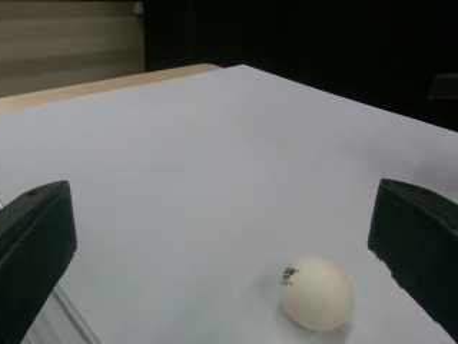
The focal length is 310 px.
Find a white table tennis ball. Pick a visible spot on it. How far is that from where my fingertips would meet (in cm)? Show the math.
Where the fingertips would meet: pixel (216, 192), depth ≈ 11.4 cm
White table tennis ball: pixel (318, 294), depth ≈ 16.6 cm
Ahead = object depth − fingertip depth = 16.6 − 11.4 = 5.2 cm
Right of the fingertips ≈ 5.9 cm
Down from the fingertips ≈ 5.8 cm
Total distance = √(ahead² + right² + down²) = √(5.2² + 5.9² + 5.8²) = 9.8 cm
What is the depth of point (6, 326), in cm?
6.2
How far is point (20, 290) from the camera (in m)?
0.07
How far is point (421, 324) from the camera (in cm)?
19.6
